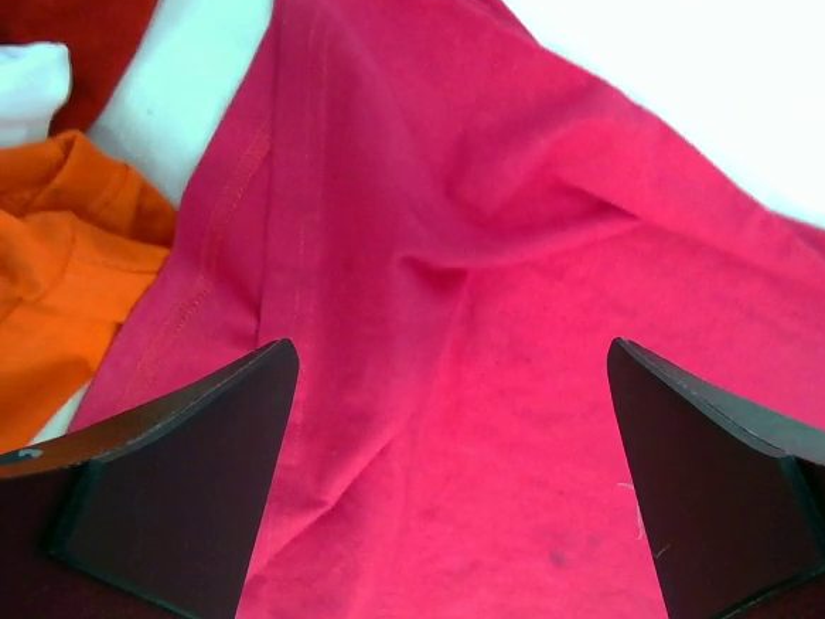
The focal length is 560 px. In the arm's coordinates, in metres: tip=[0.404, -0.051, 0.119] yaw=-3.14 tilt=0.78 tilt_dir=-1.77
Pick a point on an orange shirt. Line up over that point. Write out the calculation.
Orange shirt: pixel (57, 279)
Going straight down, the gripper lands at: (415, 305)
Gap right in the picture: about -0.123 m
Gap up in the picture: about 0.015 m
Picture right, in the arm's axes = (cos(yaw), sin(yaw)) = (cos(-3.14), sin(-3.14)) = (-1.000, -0.002)
Picture up, in the arm's axes = (-sin(yaw), cos(yaw)) = (0.002, -1.000)
Move = gap right * picture right + gap up * picture up = -0.123 * (-1.000, -0.002) + 0.015 * (0.002, -1.000) = (0.123, -0.015) m
New position = tip + move = (0.404, -0.051) + (0.123, -0.015) = (0.527, -0.066) m
Distance to move = sqrt(0.123^2 + (-0.015)^2) = 0.124 m
Lined up to begin with (within 0.02 m)? 0.124 >= 0.02, so no
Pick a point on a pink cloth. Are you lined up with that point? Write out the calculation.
Pink cloth: pixel (467, 265)
Going straight down, the gripper lands at: (415, 305)
Gap right in the picture: about 0.021 m
Gap up in the picture: about 0.016 m
Picture right, in the arm's axes = (cos(yaw), sin(yaw)) = (cos(-3.14), sin(-3.14)) = (-1.000, -0.002)
Picture up, in the arm's axes = (-sin(yaw), cos(yaw)) = (0.002, -1.000)
Move = gap right * picture right + gap up * picture up = 0.021 * (-1.000, -0.002) + 0.016 * (0.002, -1.000) = (-0.021, -0.016) m
New position = tip + move = (0.404, -0.051) + (-0.021, -0.016) = (0.383, -0.067) m
Distance to move = sqrt((-0.021)^2 + (-0.016)^2) = 0.026 m
Lined up (within 0.02 m)? 0.026 >= 0.02, so no
